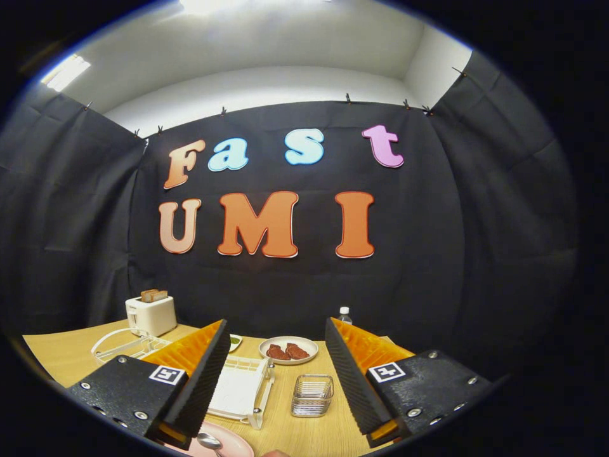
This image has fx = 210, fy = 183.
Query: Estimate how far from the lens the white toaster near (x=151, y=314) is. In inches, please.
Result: In this image, the depth of the white toaster near (x=151, y=314) is roughly 19.5 inches.
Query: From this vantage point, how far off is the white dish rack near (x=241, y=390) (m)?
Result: In this image, the depth of the white dish rack near (x=241, y=390) is roughly 0.310 meters.
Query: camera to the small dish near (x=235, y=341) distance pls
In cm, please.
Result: The range from the camera to the small dish near (x=235, y=341) is 60.3 centimeters.
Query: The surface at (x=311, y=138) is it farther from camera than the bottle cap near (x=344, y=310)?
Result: Yep.
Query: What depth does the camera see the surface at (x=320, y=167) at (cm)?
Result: Relative to the camera, the surface at (x=320, y=167) sits at a depth of 85.4 centimeters.
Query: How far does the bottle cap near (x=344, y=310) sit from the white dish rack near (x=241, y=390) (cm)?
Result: The actual distance between the white dish rack near (x=241, y=390) and the bottle cap near (x=344, y=310) is close to 39.8 centimeters.
